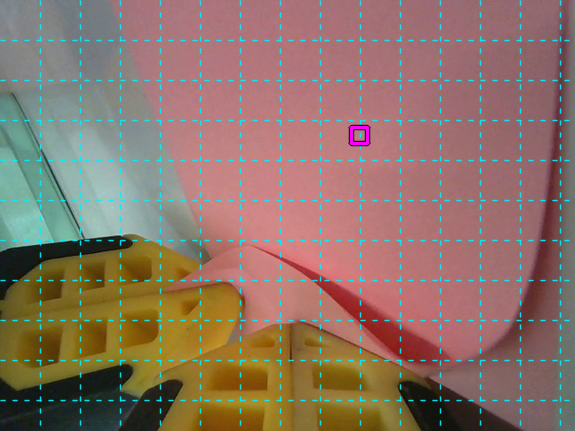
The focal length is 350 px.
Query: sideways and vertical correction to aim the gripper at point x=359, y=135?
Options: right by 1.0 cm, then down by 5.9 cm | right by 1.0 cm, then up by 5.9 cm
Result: right by 1.0 cm, then up by 5.9 cm
